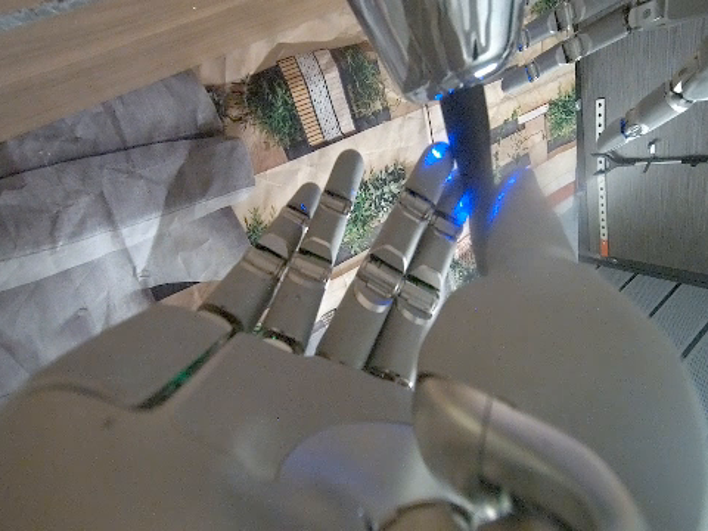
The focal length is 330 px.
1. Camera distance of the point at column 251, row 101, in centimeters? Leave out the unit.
47.8
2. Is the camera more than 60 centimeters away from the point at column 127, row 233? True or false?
false
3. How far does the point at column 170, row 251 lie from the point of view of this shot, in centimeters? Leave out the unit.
49.2
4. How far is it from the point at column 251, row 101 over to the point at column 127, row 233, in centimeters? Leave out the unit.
24.4
